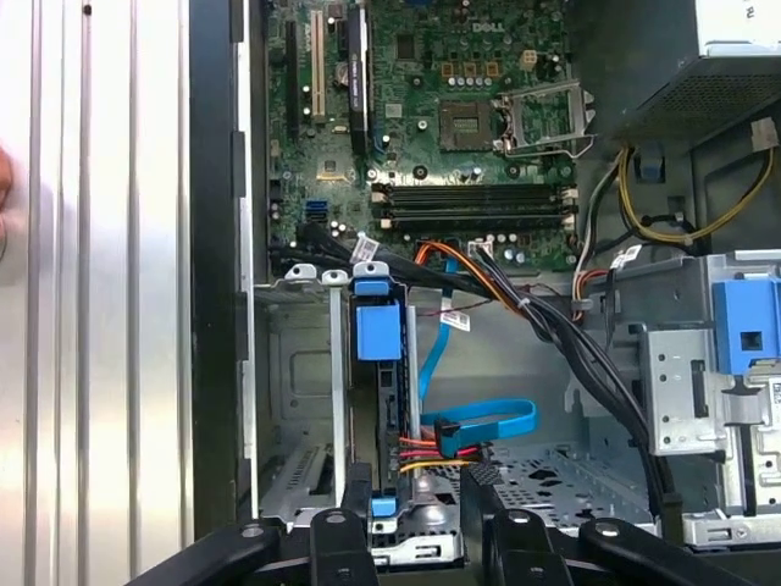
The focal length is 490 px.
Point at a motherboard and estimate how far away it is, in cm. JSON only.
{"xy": [430, 119], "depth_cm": 38.9}
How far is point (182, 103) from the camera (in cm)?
40.1
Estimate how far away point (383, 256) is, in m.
0.312
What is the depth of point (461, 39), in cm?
38.8
